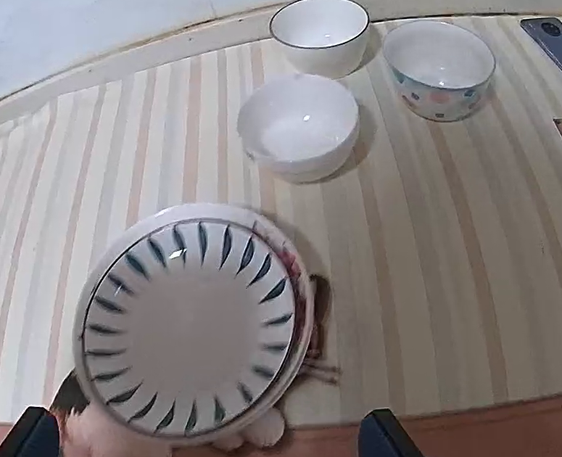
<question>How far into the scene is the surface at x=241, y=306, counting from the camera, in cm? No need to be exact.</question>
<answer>about 34 centimeters</answer>
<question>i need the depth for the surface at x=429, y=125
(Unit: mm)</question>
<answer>about 426 millimeters</answer>
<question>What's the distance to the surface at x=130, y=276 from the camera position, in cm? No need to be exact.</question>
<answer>about 36 centimeters</answer>
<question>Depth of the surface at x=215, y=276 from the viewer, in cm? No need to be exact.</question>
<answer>about 36 centimeters</answer>
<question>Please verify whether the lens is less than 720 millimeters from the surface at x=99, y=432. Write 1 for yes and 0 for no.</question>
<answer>1</answer>
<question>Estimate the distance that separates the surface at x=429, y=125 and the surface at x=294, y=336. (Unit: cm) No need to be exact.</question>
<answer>about 26 centimeters</answer>
